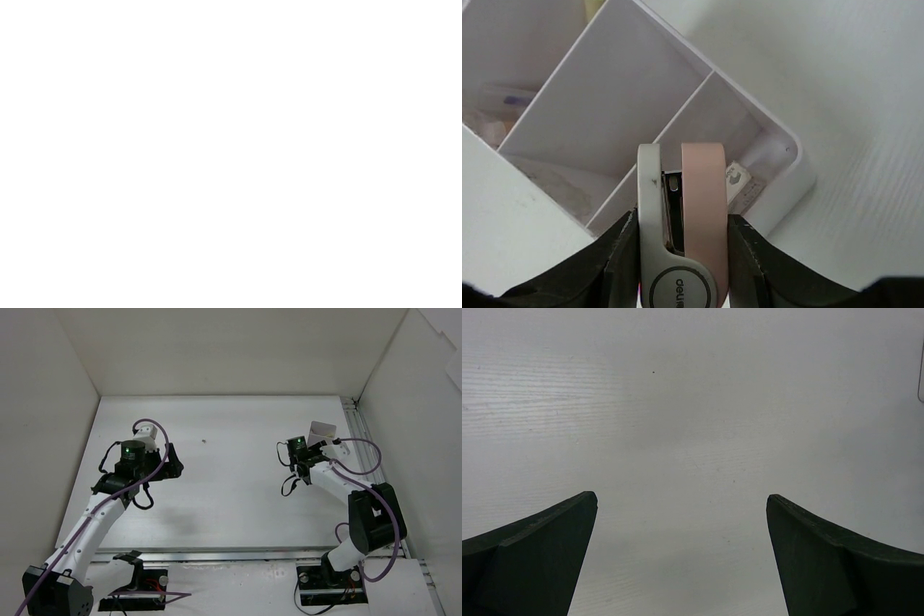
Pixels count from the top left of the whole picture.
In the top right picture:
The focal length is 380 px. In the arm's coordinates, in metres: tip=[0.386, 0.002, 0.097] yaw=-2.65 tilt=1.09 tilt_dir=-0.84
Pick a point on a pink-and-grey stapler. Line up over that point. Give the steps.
Pink-and-grey stapler: pixel (700, 195)
Where the gripper would land: (683, 222)
Gap right in the picture ≈ 0.015 m
Gap up in the picture ≈ 0.008 m
Picture right, in the arm's axes = (cos(yaw), sin(yaw)) = (cos(-2.65), sin(-2.65)) = (-0.882, -0.472)
Picture up, in the arm's axes = (-sin(yaw), cos(yaw)) = (0.472, -0.882)
Move = gap right * picture right + gap up * picture up = 0.015 * (-0.882, -0.472) + 0.008 * (0.472, -0.882) = (-0.009, -0.014) m
Target = tip + move = (0.386, 0.002) + (-0.009, -0.014) = (0.377, -0.012) m
Distance to move = sqrt((-0.009)^2 + (-0.014)^2) = 0.017 m
Lined up already (within 0.02 m)? 0.017 < 0.02, so yes
